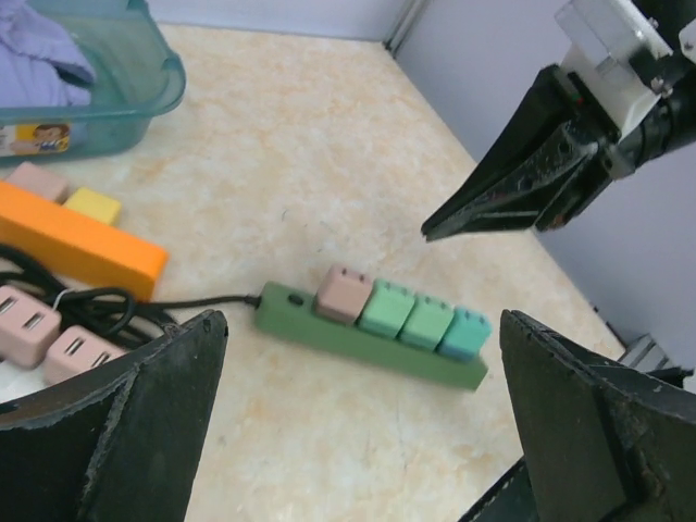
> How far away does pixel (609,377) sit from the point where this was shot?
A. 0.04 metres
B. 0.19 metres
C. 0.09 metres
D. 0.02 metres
C. 0.09 metres
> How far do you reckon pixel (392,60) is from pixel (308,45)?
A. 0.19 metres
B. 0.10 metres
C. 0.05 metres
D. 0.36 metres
A. 0.19 metres
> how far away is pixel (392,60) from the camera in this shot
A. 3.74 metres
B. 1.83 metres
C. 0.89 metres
C. 0.89 metres
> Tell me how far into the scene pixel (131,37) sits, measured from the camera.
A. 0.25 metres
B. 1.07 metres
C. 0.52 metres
C. 0.52 metres
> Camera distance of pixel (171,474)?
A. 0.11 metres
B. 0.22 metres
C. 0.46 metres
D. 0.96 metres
A. 0.11 metres
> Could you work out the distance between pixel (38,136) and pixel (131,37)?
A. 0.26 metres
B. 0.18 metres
B. 0.18 metres
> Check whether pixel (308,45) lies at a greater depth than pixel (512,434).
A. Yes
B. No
A. Yes
